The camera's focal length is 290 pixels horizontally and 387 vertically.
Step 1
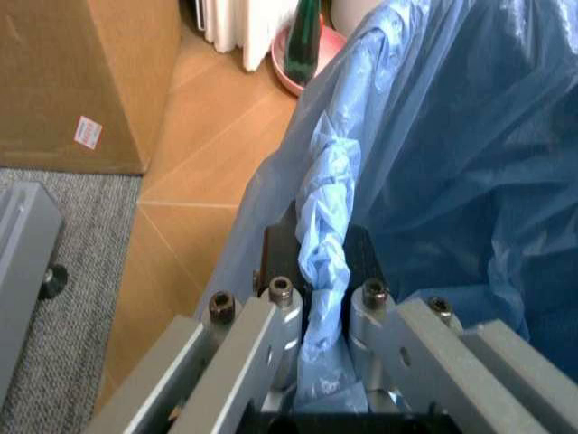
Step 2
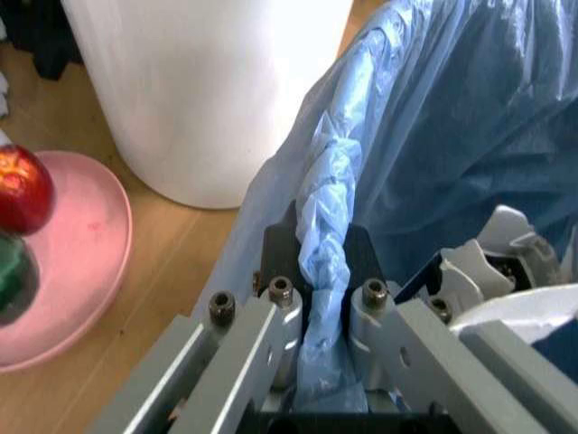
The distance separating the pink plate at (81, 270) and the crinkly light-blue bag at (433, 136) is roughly 40 cm.
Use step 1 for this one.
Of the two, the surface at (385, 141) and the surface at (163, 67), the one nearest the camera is the surface at (385, 141).
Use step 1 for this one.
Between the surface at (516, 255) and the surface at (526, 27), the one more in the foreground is the surface at (526, 27).
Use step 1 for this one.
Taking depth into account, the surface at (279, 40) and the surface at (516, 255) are 61 cm apart.
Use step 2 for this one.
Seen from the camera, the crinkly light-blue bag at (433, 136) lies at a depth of 20 cm.
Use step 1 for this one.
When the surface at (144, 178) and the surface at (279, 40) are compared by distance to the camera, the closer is the surface at (144, 178).
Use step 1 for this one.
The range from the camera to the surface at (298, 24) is 61 cm.
